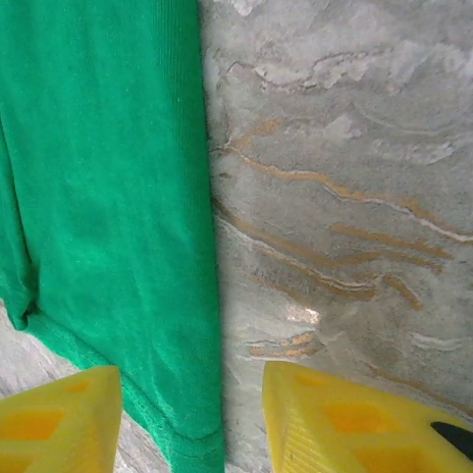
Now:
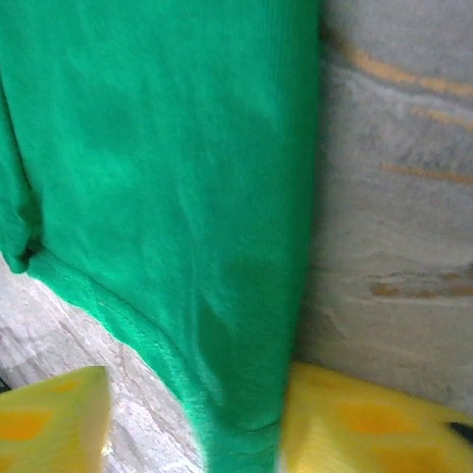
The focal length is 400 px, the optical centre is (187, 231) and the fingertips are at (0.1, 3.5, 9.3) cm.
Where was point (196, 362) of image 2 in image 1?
[155, 397]
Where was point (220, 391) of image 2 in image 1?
[174, 415]
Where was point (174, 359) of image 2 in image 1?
[139, 397]
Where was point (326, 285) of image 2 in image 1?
[226, 347]
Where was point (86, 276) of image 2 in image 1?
[71, 333]
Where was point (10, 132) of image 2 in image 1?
[18, 220]
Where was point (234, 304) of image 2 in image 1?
[177, 356]
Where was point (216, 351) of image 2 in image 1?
[168, 388]
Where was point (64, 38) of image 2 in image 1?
[61, 164]
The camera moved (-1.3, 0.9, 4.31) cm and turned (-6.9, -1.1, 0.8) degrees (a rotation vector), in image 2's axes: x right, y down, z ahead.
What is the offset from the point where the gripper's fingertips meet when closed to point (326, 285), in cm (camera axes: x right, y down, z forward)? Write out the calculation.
Match in image 1: (226, 347)
Lens distortion: small
Corrected for the turn = (226, 347) rotated by (6.9, 1.1, -0.8) degrees = (234, 296)
Disparity in x = 234 - 326 = -92 px
Pixels from centre = 234 - 187 = 47 px
Depth = (focal length · move right - pixels from centre · move ahead) / disparity = (400 · (-1.3) - 47 · 4.31) / (-92) = (-520 - 202.57) / (-92) = -722.57 / (-92) = 7.9 cm
Right of the camera = (x - centre x) · depth / focal length = (326 - 187) · 7.9 / 400 = 2.7 cm
Down from the camera = (y - centre y) · depth / focal length = (285 - 231) · 7.9 / 400 = 1.1 cm
Offset = (right, down, depth) - fingertips = (2.7, 1.1, 7.9) - (0.1, 3.5, 9.3) = (2.6, -2.4, -1.4) cm
Would closing now pinch that exact spot? no
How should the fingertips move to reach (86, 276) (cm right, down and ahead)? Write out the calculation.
Match in image 1: (71, 333)
Lens distortion: small
Corrected for the turn = (71, 333) rotated by (6.9, 1.1, -0.8) degrees = (83, 284)
Disparity in y = 284 - 276 = 8 px, too small to triangulate
Depth ≈ 13.9 cm
Right of the camera = (x - centre x) · depth / focal length = (86 - 187) · 13.9 / 400 = -3.5 cm
Down from the camera = (y - centre y) · depth / focal length = (276 - 231) · 13.9 / 400 = 1.6 cm
Offset = (right, down, depth) - fingertips = (-3.5, 1.6, 13.9) - (0.1, 3.5, 9.3) = (-3.6, -1.9, 4.6) cm
Would closing now pinch that exact spot? no
